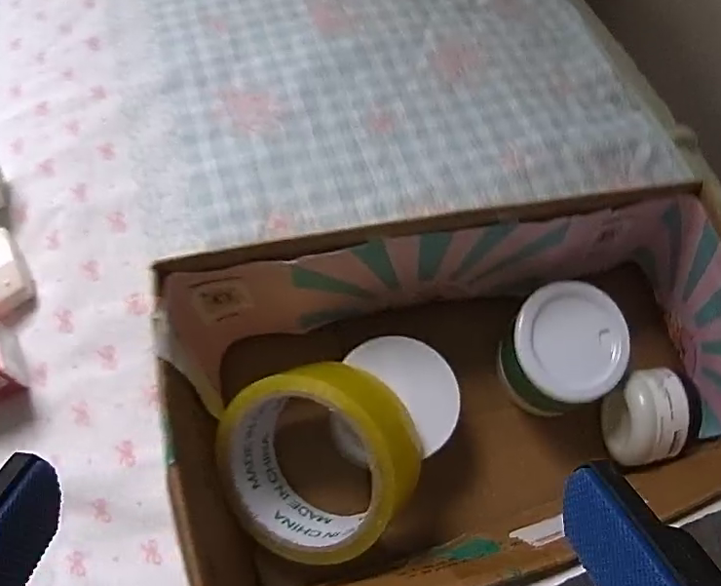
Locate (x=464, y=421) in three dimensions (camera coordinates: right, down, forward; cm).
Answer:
(6.2, 7.5, 34.7)

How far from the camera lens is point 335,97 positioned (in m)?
0.428

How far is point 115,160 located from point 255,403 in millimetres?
224

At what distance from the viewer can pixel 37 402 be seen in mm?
330

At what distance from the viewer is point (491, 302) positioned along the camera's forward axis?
1.221 feet

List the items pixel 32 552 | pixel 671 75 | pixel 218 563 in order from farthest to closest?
pixel 671 75 → pixel 218 563 → pixel 32 552

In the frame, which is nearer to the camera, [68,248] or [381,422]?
[381,422]

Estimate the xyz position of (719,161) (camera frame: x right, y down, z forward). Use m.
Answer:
(0.425, -0.153, 0.607)

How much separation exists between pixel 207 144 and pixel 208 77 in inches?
2.59

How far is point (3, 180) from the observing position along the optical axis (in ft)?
1.229

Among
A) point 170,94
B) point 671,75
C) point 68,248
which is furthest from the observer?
point 671,75

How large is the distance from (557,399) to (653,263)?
0.452 ft

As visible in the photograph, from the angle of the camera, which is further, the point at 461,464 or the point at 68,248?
the point at 68,248

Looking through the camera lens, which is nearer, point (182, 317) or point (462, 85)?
point (182, 317)

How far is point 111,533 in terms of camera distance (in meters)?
0.307

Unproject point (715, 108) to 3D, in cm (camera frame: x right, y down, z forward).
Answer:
(41.6, -21.1, 58.9)

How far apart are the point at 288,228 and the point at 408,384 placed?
137 mm

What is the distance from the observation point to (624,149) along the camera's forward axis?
17.05 inches

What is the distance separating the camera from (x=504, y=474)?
0.337 m

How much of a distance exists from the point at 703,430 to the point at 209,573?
0.297 m

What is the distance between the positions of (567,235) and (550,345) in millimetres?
60

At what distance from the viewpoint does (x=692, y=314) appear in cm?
34.1

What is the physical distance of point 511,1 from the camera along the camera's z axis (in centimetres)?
49.6
